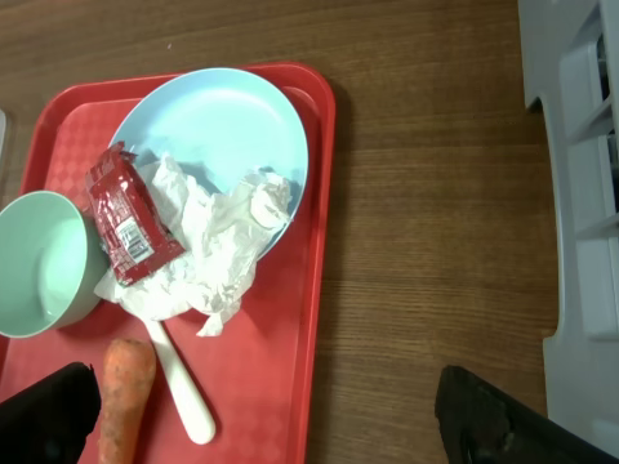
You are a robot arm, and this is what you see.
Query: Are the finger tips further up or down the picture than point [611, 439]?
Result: up
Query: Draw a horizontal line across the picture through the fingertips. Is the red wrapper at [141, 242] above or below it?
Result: above
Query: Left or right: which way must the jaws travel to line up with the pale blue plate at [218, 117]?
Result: left
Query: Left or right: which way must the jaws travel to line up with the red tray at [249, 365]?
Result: left
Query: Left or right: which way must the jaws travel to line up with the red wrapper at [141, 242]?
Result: left
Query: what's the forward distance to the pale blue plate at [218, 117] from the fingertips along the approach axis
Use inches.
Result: approx. 11.6 in
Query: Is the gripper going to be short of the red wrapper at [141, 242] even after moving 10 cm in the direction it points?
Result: yes
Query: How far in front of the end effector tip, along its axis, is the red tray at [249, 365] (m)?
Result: approx. 0.163 m
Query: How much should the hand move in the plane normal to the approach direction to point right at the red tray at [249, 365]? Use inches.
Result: 0.5 in left, 5.6 in down
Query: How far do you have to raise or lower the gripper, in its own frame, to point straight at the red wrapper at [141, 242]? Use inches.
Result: 2.6 in down
